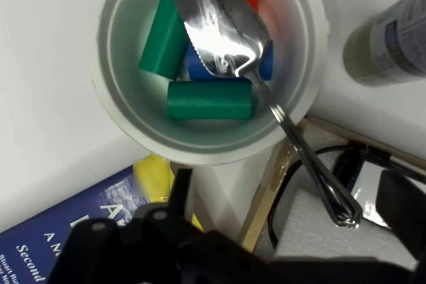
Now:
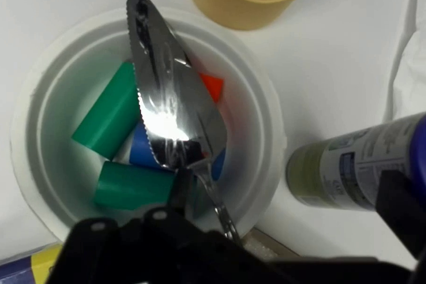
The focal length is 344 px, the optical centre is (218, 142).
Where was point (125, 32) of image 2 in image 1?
out of view
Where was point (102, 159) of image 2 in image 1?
[167, 81]
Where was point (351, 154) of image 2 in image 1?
[394, 22]
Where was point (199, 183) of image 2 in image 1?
[252, 84]
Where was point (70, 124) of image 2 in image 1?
[135, 56]
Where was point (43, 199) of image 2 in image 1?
[128, 121]
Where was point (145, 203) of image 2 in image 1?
[209, 110]
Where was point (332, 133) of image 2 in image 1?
[393, 3]
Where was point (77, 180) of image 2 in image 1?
[151, 102]
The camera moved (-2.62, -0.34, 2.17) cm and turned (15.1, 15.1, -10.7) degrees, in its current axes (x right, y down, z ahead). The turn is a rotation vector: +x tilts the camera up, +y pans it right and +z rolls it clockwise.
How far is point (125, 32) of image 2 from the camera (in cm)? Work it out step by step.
Same point in image 1: out of view, so can't triangulate
Estimated depth ≈ 20.8 cm
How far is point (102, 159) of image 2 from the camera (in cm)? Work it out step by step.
Same point in image 1: (167, 81)
Lens distortion: small
With the camera's turn undone = (167, 81) rotated by (-15.1, -15.1, 10.7) degrees = (75, 153)
Shift in x = 75 - 102 = -27 px
Pixels from centre = 75 - 218 = -143 px
Depth = (focal length · move right - pixels from centre · move ahead) / shift = (344 · (-2.62) - (-143) · 2.17) / (-27) = (-901.28 - (-310.31)) / (-27) = -590.97 / (-27) = 21.9 cm
